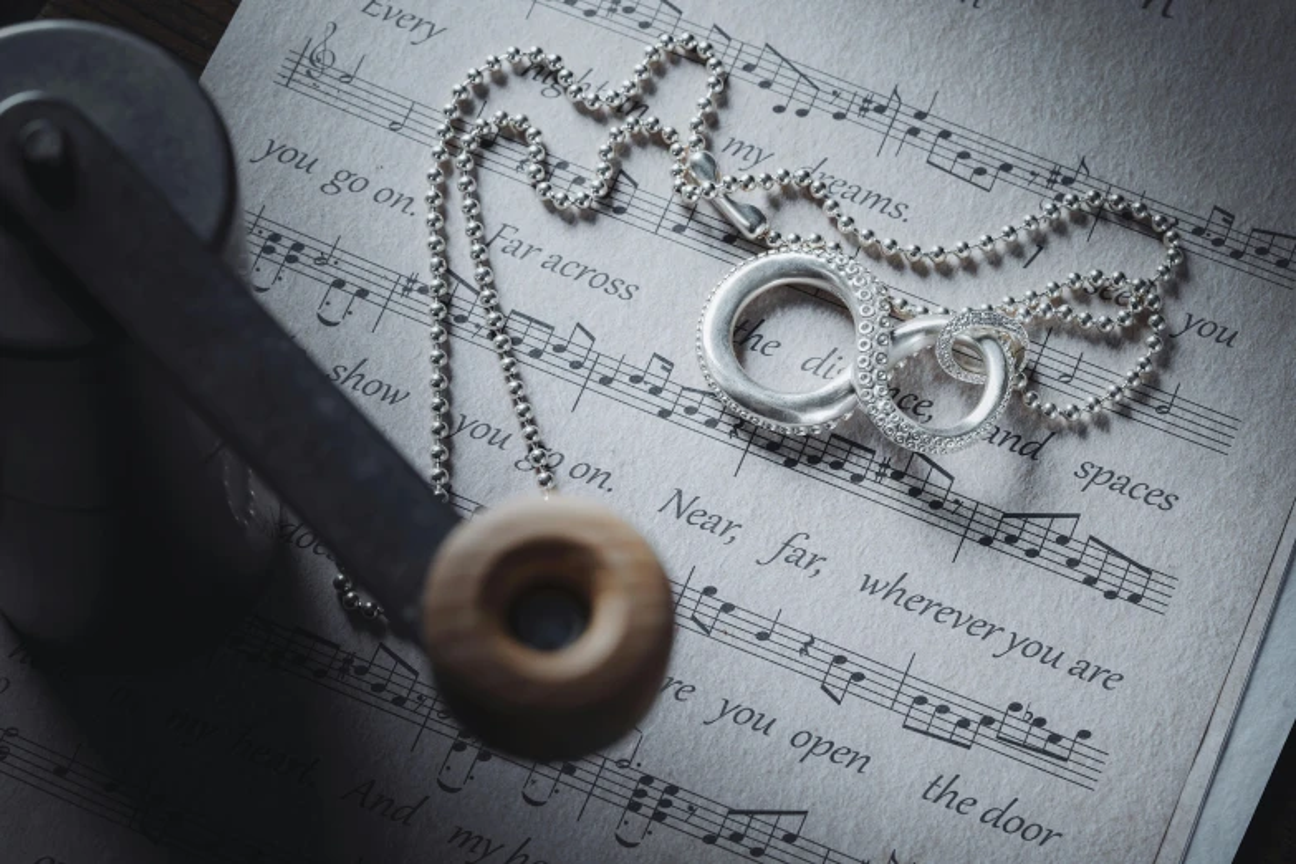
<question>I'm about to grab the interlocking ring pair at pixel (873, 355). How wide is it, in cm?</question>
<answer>That'd be about 2.4 cm.</answer>
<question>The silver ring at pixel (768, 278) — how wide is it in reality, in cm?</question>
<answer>I'd say 2.7 cm.</answer>
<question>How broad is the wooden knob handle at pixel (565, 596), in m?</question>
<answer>Close to 0.026 m.</answer>
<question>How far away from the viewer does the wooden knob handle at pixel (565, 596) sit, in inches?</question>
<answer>7.4 in or so.</answer>
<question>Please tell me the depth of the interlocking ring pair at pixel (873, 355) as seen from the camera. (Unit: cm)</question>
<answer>28.2 cm, roughly.</answer>
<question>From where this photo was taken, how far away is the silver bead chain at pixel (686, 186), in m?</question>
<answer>It's roughly 0.295 m from the lens.</answer>
